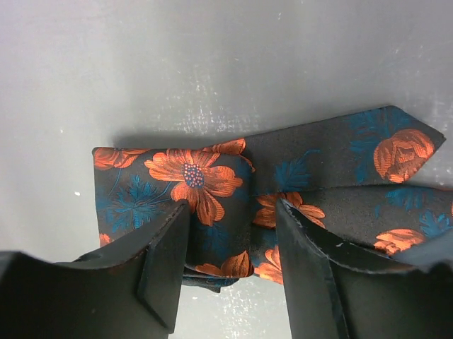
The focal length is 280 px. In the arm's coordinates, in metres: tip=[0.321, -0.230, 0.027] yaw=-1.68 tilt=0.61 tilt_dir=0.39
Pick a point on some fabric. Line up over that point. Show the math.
Fabric: at (342, 169)
Spot straight below the gripper: (231, 205)
Gap right in the picture ≈ 0.052 m
Gap up in the picture ≈ 0.026 m
Picture right, in the arm's axes = (cos(yaw), sin(yaw)) = (cos(-1.68), sin(-1.68)) = (-0.109, -0.994)
Picture up, in the arm's axes = (-sin(yaw), cos(yaw)) = (0.994, -0.109)
Move = gap right * picture right + gap up * picture up = 0.052 * (-0.109, -0.994) + 0.026 * (0.994, -0.109) = (0.020, -0.055) m
Goal = tip + move = (0.321, -0.230) + (0.020, -0.055) = (0.341, -0.285) m
Length of the move = sqrt(0.020^2 + (-0.055)^2) = 0.059 m
Lined up already (within 0.02 m)? 0.059 >= 0.02, so no
